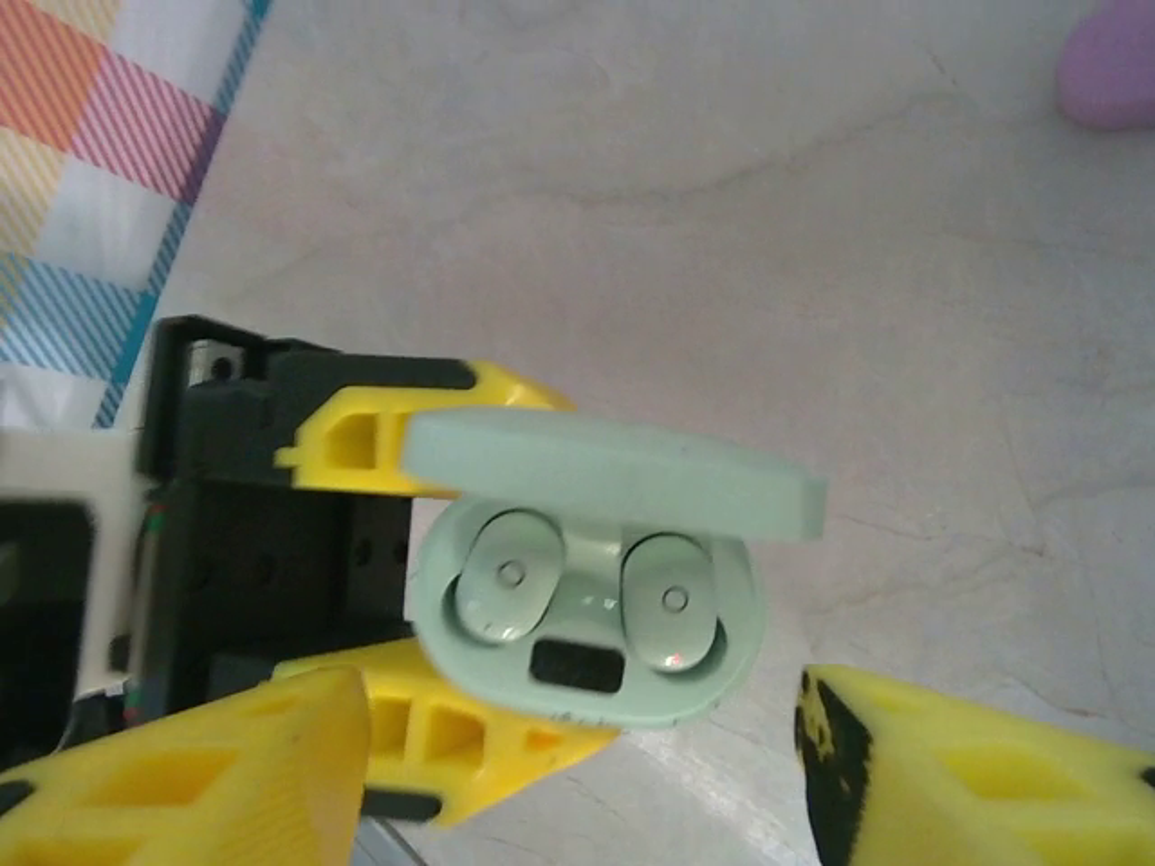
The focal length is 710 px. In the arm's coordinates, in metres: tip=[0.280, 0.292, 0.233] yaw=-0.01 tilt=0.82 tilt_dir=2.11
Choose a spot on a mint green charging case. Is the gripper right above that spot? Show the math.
Mint green charging case: pixel (589, 632)
Where the gripper would land: (655, 680)
Error right in the picture ≈ -0.009 m
Error up in the picture ≈ 0.008 m
Picture right, in the arm's axes = (cos(yaw), sin(yaw)) = (cos(-0.01), sin(-0.01)) = (1.000, -0.010)
Picture up, in the arm's axes = (-sin(yaw), cos(yaw)) = (0.010, 1.000)
Move = error right × picture right + error up × picture up = -0.009 × (1.000, -0.010) + 0.008 × (0.010, 1.000) = (-0.009, 0.008) m
Goal = tip + move = (0.280, 0.292) + (-0.009, 0.008) = (0.271, 0.300) m
Length of the move = √((-0.009)² + 0.008²) = 0.012 m
Lined up (within 0.02 m)? 0.012 < 0.02, so yes
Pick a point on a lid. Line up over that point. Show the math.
Lid: pixel (614, 475)
Where the gripper would land: (655, 680)
Error right in the picture ≈ 0.013 m, ignoring height (the point only appears left of the landing spot because of the viewpoint)
Error up in the picture ≈ 0.027 m
Picture right, in the arm's axes = (cos(yaw), sin(yaw)) = (cos(-0.01), sin(-0.01)) = (1.000, -0.010)
Picture up, in the arm's axes = (-sin(yaw), cos(yaw)) = (0.010, 1.000)
Move = error right × picture right + error up × picture up = 0.013 × (1.000, -0.010) + 0.027 × (0.010, 1.000) = (0.013, 0.027) m
Goal = tip + move = (0.280, 0.292) + (0.013, 0.027) = (0.293, 0.319) m
Length of the move = √(0.013² + 0.027²) = 0.030 m
Lined up before the move (within 0.02 m)? 0.030 ≥ 0.02, so no
